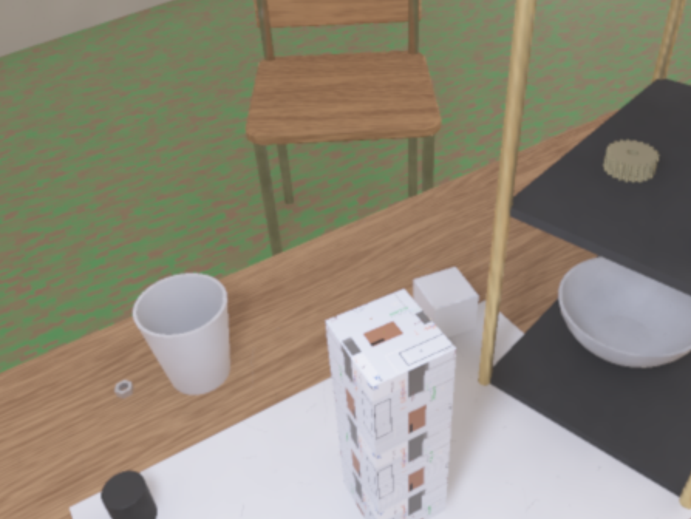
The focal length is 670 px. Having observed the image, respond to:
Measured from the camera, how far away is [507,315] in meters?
0.771

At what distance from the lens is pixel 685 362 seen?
68.7 centimetres

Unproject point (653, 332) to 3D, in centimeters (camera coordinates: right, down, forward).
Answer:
(33.6, 8.0, 71.5)

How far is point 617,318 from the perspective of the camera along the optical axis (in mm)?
735

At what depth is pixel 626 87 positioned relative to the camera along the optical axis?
8.363ft

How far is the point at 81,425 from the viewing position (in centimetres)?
69.4

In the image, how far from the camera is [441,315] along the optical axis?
2.365ft

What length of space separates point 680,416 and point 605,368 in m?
0.085

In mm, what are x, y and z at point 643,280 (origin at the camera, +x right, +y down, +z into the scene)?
(336, 24, 738)

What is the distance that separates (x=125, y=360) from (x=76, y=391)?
58mm

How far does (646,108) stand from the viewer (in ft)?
2.178

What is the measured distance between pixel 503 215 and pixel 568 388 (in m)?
0.227

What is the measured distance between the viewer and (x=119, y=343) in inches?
30.63
